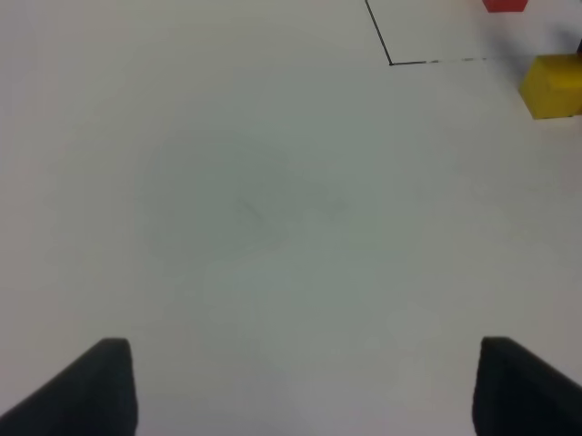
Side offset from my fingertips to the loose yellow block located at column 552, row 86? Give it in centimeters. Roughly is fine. Right 21 centimeters
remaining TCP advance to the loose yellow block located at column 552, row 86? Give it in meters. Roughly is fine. 0.37 meters
